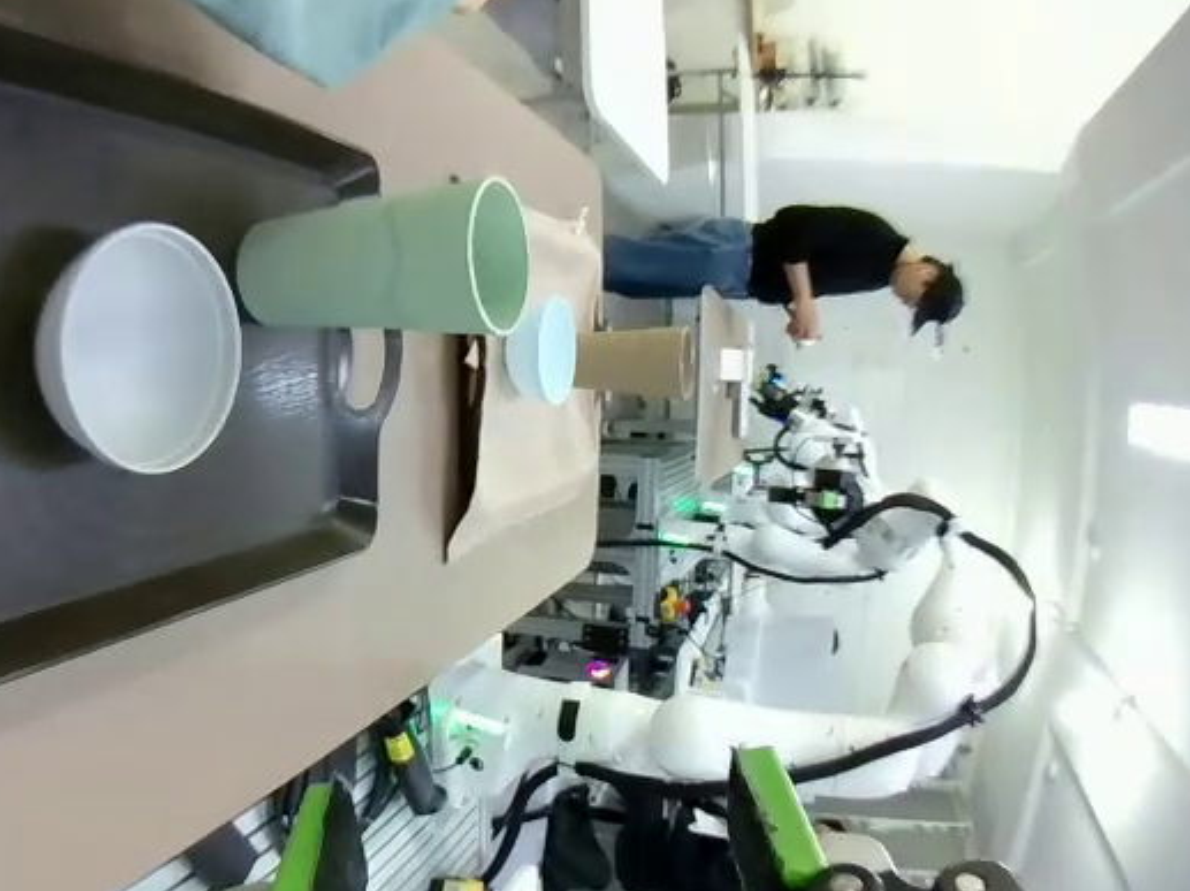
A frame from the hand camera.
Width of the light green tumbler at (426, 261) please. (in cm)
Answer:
7.9
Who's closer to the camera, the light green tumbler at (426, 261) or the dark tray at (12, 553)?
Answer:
dark tray
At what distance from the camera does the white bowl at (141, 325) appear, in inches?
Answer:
16.3
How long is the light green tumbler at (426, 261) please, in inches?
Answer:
7.4
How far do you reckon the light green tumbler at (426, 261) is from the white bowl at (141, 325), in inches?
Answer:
6.3
